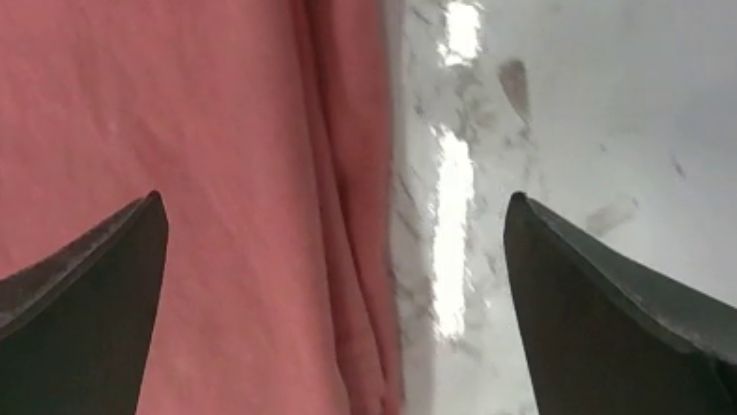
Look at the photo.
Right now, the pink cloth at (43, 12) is 12.1 centimeters from the gripper tips.
